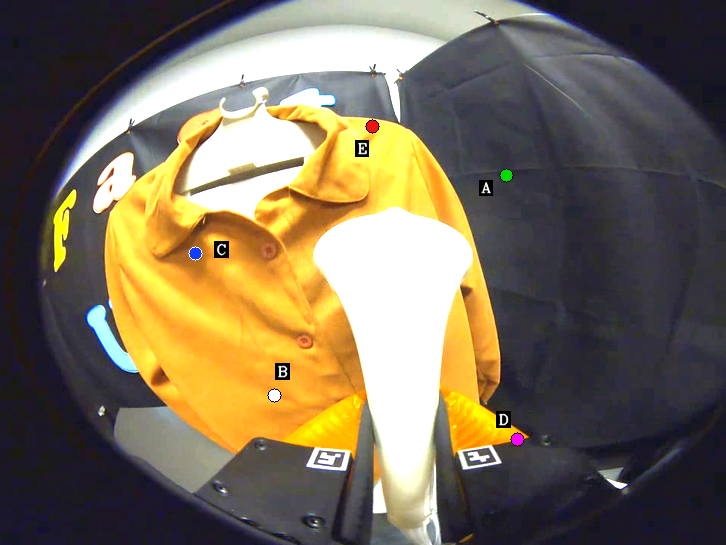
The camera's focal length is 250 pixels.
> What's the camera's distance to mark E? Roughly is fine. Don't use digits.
Twenty-four centimetres.
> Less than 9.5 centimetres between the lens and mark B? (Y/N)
N.
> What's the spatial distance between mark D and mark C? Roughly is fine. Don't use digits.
Twenty-seven centimetres.
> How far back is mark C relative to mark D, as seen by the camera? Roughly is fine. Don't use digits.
Thirteen centimetres.
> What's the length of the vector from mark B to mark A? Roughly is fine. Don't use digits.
Seventy-five centimetres.
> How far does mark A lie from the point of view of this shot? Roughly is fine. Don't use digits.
Fifty-six centimetres.
